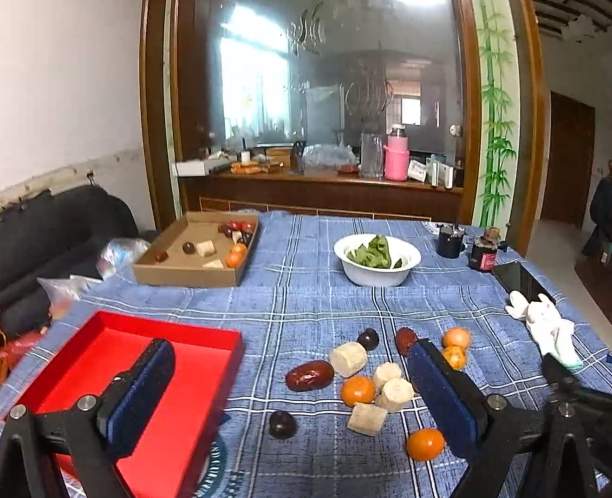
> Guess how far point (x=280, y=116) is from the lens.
~44.5 in
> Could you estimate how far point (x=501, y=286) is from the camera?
~17.9 in
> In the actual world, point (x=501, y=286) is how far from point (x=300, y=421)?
~17.6 in
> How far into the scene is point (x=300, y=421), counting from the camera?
~9.5 in
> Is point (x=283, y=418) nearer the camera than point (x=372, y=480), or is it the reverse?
point (x=372, y=480)
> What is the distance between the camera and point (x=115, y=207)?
~45.6 in
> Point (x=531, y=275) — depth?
~17.3 in
